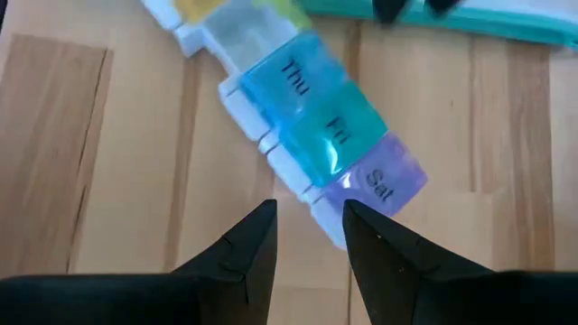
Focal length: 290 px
<question>Please check if the fingers are aligned to the pill organizer at (300,108) within 50 mm.</question>
<answer>yes</answer>
<question>In the approach direction, what's the distance between the fingertips and the pill organizer at (300,108)? Reply in plain English.</question>
<answer>Still 33 mm.</answer>
